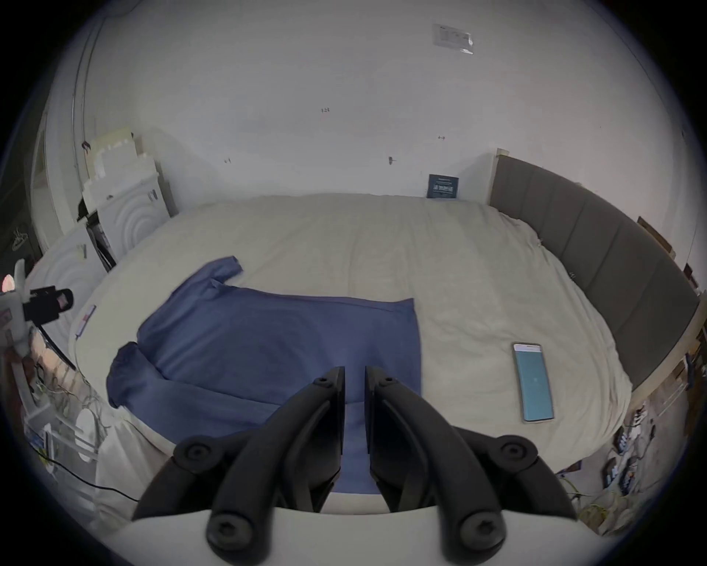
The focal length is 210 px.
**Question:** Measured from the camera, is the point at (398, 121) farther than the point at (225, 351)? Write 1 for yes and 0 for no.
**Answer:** 1

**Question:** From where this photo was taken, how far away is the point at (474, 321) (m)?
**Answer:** The image puts the point at (474, 321) at a depth of 0.377 m.

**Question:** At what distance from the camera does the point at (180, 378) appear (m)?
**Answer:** The point at (180, 378) lies at roughly 0.274 m from the camera.

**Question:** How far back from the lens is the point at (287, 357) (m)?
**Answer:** The point at (287, 357) sits 0.335 m from the camera.

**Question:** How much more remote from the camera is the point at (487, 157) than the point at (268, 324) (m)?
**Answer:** The point at (487, 157) is more remote from the camera than the point at (268, 324) by 0.500 m.

